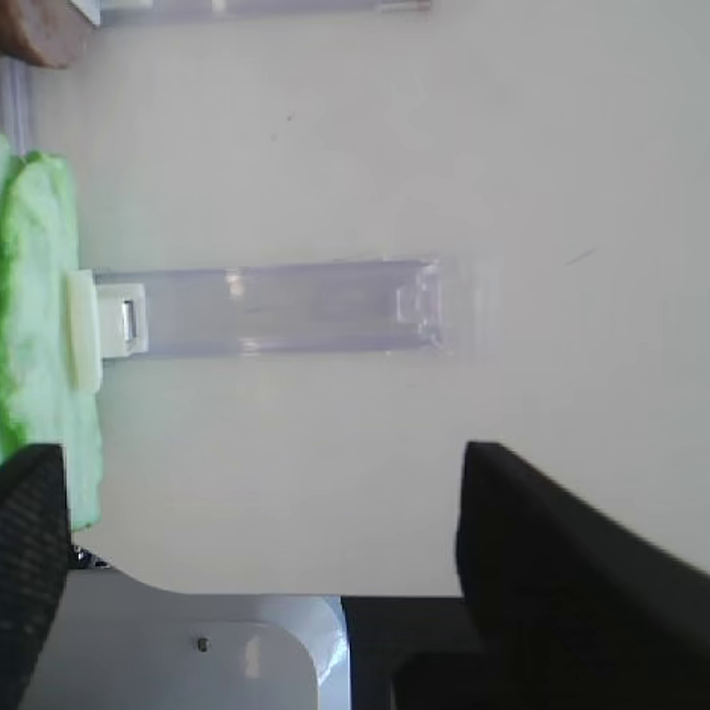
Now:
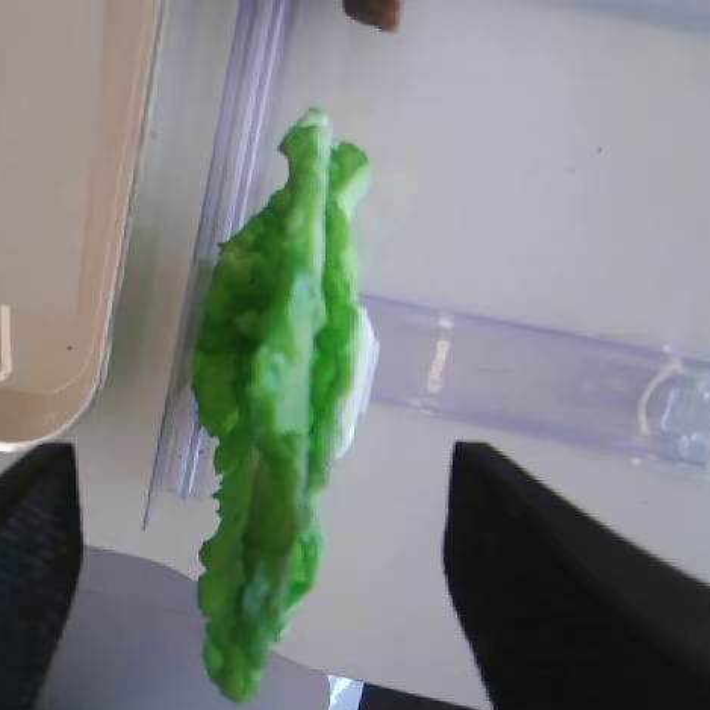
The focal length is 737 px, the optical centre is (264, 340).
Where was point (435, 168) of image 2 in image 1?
[168, 162]
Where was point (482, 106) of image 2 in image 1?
[189, 106]
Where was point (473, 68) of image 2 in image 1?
[173, 80]
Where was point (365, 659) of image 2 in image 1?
[226, 573]
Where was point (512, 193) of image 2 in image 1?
[231, 166]
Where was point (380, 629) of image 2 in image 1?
[231, 544]
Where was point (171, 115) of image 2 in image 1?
out of view
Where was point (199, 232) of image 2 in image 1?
hidden
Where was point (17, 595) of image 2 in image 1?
on the gripper
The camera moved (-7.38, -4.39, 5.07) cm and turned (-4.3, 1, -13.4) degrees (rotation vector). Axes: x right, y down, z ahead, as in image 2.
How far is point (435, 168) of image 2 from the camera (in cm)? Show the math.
In image 1: (168, 162)
Lens distortion: small
With the camera's turn undone = (168, 162) rotated by (4.3, -1, 13.4) degrees = (204, 83)
Parallax in x = 204 - 435 = -231 px
Pixels from centre = 204 - 264 = -60 px
Depth = (focal length * move right - pixels from centre * move ahead) / parallax = (737 * (-7.38) - (-60) * 5.07) / (-231) = (-5439.06 - (-304.2)) / (-231) = -5134.86 / (-231) = 22.2 cm
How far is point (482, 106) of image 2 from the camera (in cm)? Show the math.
In image 1: (189, 106)
Lens distortion: small
With the camera's turn undone = (189, 106) rotated by (4.3, -1, 13.4) degrees = (238, 31)
Parallax in x = 238 - 482 = -244 px
Pixels from centre = 238 - 264 = -26 px
Depth = (focal length * move right - pixels from centre * move ahead) / parallax = (737 * (-7.38) - (-26) * 5.07) / (-244) = (-5439.06 - (-131.82)) / (-244) = -5307.24 / (-244) = 21.8 cm
